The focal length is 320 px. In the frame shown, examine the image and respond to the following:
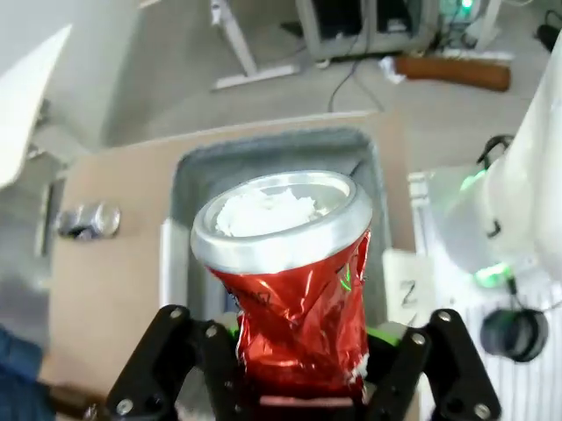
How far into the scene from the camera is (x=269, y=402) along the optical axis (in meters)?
0.090

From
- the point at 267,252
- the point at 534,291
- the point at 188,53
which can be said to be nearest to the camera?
the point at 267,252

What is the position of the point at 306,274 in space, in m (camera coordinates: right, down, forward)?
(0.005, 0.013, 0.084)

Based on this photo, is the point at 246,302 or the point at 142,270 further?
the point at 142,270

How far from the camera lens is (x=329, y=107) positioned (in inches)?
50.73

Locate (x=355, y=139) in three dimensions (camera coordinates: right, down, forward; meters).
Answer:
(0.065, -0.085, 0.291)

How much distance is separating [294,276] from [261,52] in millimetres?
1671

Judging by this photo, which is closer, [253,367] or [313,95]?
[253,367]

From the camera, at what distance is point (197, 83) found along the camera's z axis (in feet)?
4.926

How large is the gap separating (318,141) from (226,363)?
0.242 meters

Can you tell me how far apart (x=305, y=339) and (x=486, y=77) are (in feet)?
5.042

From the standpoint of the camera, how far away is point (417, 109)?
3.941 ft

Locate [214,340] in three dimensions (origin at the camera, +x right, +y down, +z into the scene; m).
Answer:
(-0.026, 0.040, 0.105)

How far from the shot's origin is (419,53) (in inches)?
49.39

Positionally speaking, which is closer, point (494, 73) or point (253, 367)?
point (253, 367)

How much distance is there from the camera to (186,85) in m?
1.515

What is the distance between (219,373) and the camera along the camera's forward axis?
0.089 metres

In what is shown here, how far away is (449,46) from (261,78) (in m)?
0.951

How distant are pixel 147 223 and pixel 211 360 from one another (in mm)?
352

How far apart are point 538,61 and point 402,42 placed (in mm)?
823

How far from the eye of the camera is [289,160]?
0.314m

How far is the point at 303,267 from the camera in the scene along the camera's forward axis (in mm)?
83

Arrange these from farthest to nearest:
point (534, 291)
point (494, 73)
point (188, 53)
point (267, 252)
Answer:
point (188, 53), point (494, 73), point (534, 291), point (267, 252)
